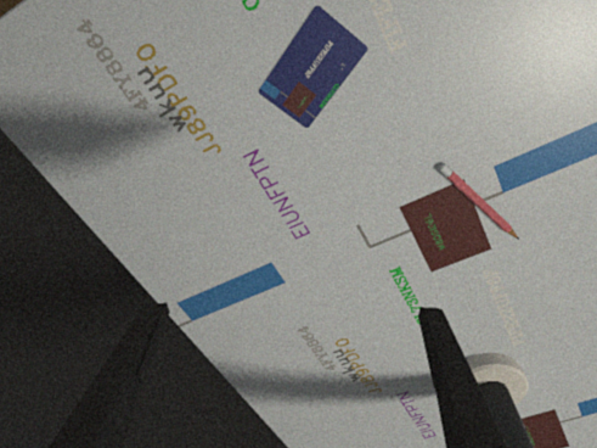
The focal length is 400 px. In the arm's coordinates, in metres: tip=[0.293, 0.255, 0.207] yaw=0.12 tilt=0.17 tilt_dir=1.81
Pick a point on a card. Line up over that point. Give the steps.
Card: pixel (313, 67)
Going straight down, the gripper lands at: (317, 126)
Offset right in the picture ≈ -0.004 m
Offset up in the picture ≈ 0.050 m
Picture right, in the arm's axes = (cos(yaw), sin(yaw)) = (cos(0.12), sin(0.12)) = (0.993, 0.120)
Picture up, in the arm's axes = (-sin(yaw), cos(yaw)) = (-0.120, 0.993)
Move = offset right × picture right + offset up × picture up = -0.004 × (0.993, 0.120) + 0.050 × (-0.120, 0.993) = (-0.010, 0.049) m
Goal = tip + move = (0.293, 0.255) + (-0.010, 0.049) = (0.283, 0.304) m
Length of the move = √((-0.010)² + 0.049²) = 0.050 m
Already lined up (within 0.02 m)? 0.050 ≥ 0.02, so no
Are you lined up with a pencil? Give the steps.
Pencil: pixel (476, 199)
Going straight down, the gripper lands at: (317, 126)
Offset right in the picture ≈ 0.152 m
Offset up in the picture ≈ -0.064 m
Picture right, in the arm's axes = (cos(yaw), sin(yaw)) = (cos(0.12), sin(0.12)) = (0.993, 0.120)
Picture up, in the arm's axes = (-sin(yaw), cos(yaw)) = (-0.120, 0.993)
Move = offset right × picture right + offset up × picture up = 0.152 × (0.993, 0.120) + (-0.064) × (-0.120, 0.993) = (0.159, -0.045) m
Goal = tip + move = (0.293, 0.255) + (0.159, -0.045) = (0.452, 0.210) m
Length of the move = √(0.159² + (-0.045)²) = 0.165 m
Lined up (within 0.02 m)? 0.165 ≥ 0.02, so no
